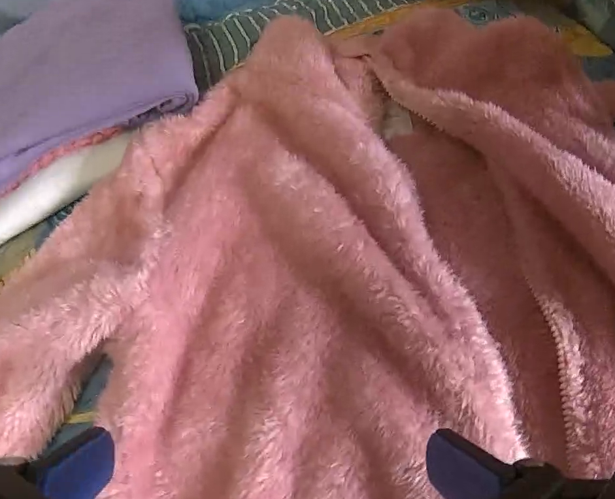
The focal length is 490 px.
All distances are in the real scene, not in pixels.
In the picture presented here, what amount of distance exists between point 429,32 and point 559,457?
0.323 meters

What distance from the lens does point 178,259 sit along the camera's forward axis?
0.938ft

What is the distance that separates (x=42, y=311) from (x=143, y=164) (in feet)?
0.417

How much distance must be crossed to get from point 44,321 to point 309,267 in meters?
0.160

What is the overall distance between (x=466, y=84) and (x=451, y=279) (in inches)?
6.44

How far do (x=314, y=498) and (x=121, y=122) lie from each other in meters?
0.313

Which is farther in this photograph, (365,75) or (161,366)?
(365,75)

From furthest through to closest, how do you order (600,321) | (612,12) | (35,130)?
(612,12), (35,130), (600,321)

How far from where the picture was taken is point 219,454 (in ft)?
0.754

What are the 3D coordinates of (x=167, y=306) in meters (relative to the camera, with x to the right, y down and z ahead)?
(-0.080, 0.032, 0.270)

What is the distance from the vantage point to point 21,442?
25.4cm

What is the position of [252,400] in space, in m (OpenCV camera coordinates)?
(-0.029, 0.079, 0.245)

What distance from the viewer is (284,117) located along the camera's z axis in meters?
0.337

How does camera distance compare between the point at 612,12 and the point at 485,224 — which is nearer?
the point at 485,224

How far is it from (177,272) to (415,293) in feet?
0.456

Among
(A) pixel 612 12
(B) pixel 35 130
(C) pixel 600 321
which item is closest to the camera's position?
(C) pixel 600 321

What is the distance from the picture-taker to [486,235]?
290 mm

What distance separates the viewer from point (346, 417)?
0.237 metres

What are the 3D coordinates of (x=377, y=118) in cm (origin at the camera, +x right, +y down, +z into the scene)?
(5.0, -9.4, 33.6)

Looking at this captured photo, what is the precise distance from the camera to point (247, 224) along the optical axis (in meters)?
0.301

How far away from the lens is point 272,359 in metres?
0.256

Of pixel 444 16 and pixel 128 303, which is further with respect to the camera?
pixel 444 16

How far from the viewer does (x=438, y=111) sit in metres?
0.337
